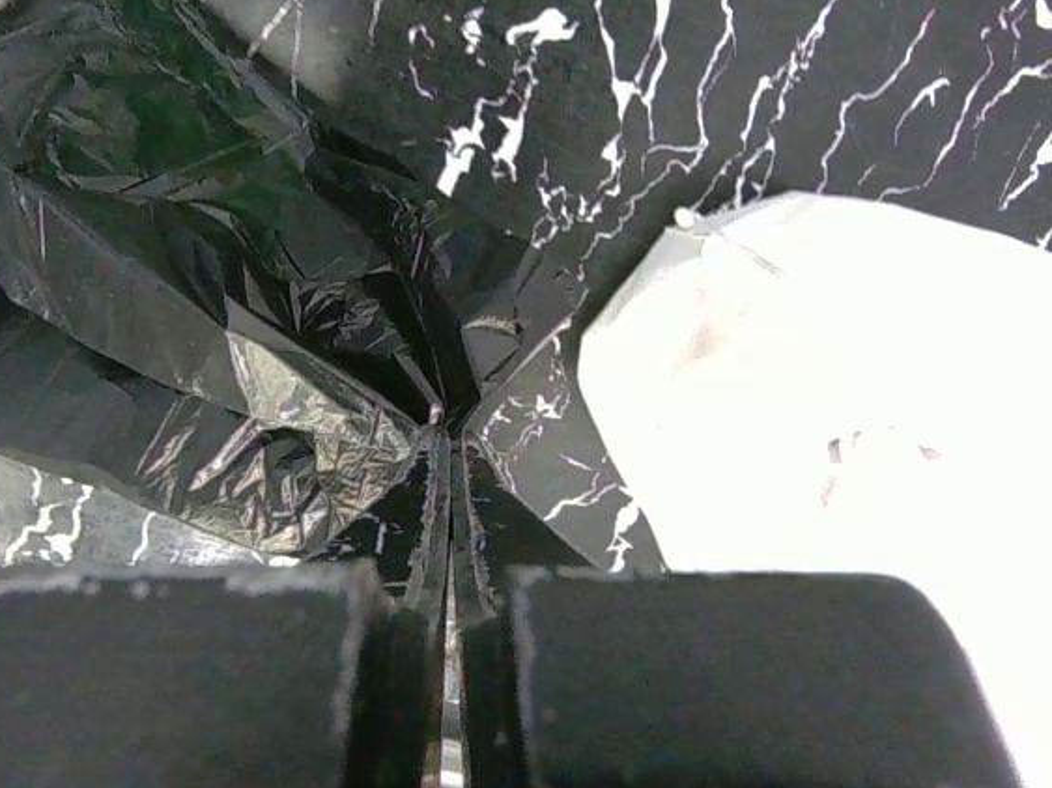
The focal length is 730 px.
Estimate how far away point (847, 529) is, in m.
0.214
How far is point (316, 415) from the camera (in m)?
0.153
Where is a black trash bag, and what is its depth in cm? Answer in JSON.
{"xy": [243, 269], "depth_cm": 16.2}
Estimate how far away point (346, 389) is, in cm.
15.1
